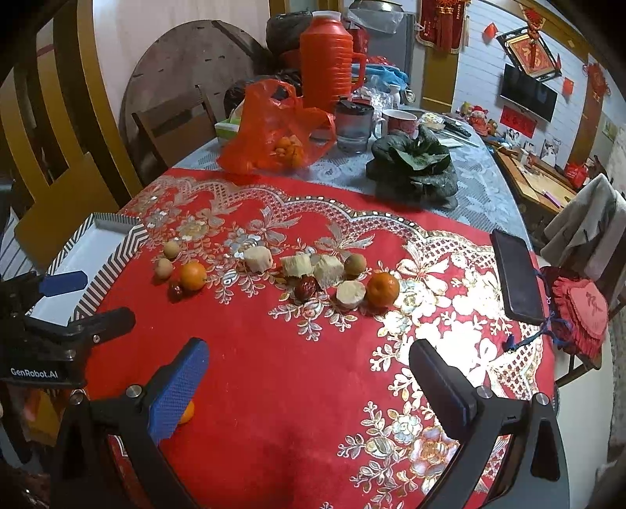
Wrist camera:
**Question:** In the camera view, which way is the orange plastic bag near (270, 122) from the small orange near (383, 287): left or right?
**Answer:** left

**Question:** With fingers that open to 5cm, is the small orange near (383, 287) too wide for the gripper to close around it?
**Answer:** No

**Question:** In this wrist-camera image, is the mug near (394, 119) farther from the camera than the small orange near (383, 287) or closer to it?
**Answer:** farther

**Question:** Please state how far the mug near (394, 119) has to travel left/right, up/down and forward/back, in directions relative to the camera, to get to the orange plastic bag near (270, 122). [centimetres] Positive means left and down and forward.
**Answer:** 25.0, 10.4, -11.0

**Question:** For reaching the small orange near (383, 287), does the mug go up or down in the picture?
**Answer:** down

